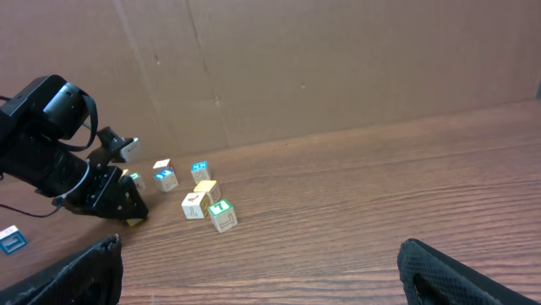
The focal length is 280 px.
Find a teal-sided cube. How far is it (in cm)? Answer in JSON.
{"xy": [13, 241], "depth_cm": 44.7}
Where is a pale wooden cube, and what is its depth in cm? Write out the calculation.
Position in the image: (224, 220)
Edges: (216, 203), (229, 228)
Size in pixels = sqrt((229 - 216)^2 + (228 - 203)^2) = 28 px
Physical size ≈ 4.0 cm
Distance from the camera = focal length * physical size / size in pixels = 280 * 4.0 / 28 = 40.0 cm
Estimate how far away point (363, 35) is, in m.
0.530
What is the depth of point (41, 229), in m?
0.493
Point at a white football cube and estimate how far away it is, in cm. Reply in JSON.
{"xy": [199, 168], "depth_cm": 51.6}
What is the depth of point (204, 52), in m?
0.565
